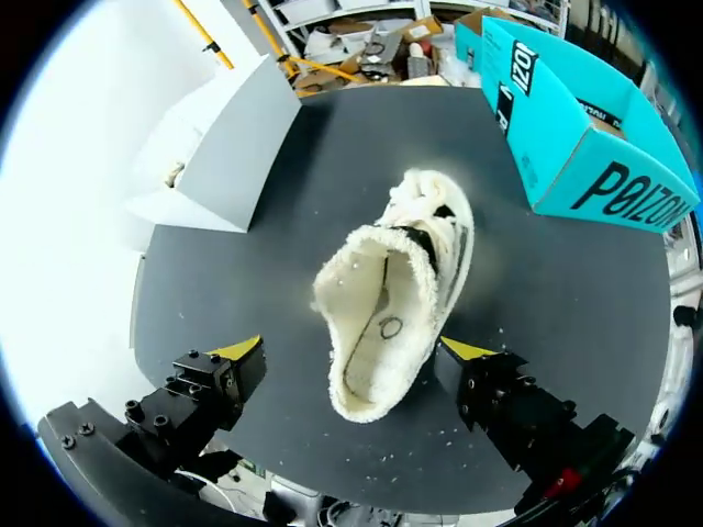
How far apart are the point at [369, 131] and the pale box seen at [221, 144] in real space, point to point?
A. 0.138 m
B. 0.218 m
B
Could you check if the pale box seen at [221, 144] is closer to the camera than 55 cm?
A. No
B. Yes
B
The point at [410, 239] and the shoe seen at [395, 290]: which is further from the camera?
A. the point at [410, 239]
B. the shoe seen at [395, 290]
B
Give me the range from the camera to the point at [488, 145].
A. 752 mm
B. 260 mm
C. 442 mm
B
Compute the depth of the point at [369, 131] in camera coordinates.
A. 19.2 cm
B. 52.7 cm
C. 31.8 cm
C
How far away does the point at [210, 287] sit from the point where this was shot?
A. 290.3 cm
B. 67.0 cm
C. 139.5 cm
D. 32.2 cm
D
